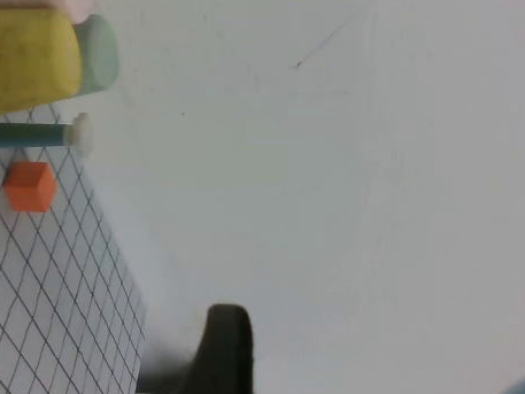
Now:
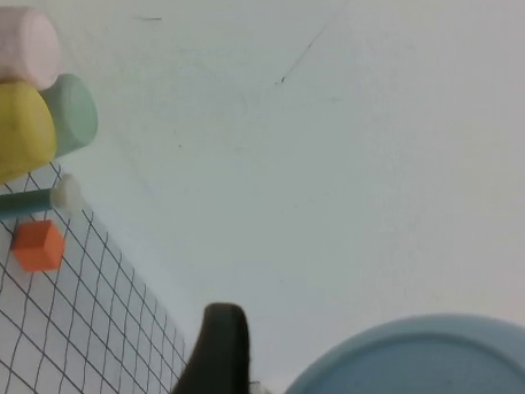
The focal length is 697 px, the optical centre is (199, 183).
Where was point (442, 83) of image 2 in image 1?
[453, 94]
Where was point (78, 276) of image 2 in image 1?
[60, 226]
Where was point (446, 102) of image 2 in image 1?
[452, 114]
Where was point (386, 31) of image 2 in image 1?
[410, 33]
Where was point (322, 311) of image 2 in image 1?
[288, 302]
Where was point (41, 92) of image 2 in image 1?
[74, 26]
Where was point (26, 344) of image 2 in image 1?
[3, 281]
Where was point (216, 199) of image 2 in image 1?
[208, 173]
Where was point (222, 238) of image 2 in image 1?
[205, 213]
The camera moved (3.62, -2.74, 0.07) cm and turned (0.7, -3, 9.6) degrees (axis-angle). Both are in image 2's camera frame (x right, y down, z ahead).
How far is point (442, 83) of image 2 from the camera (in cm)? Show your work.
In image 1: (453, 94)
Lens distortion: small
Without the rotation = (453, 94) rotated by (-0.7, 3, -9.6) degrees = (476, 56)
Shift in x = 476 − 442 = 34 px
Pixels from centre = 476 − 199 = 277 px
Depth = (focal length × move right − pixels from centre × move ahead) ÷ shift = (697 × 3.62 − 277 × 0.07) ÷ 34 = (2523.14 − 19.39) ÷ 34 = 2503.75 ÷ 34 = 73.6 cm
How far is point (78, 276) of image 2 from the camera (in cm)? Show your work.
In image 1: (60, 226)
Lens distortion: small
Without the rotation = (60, 226) rotated by (-0.7, 3, -9.6) degrees = (107, 253)
Shift in x = 107 − 78 = 29 px
Pixels from centre = 107 − 199 = -92 px
Depth = (focal length × move right − pixels from centre × move ahead) ÷ shift = (697 × 3.62 − (-92) × 0.07) ÷ 29 = (2523.14 − (-6.44)) ÷ 29 = 2529.58 ÷ 29 = 87.2 cm
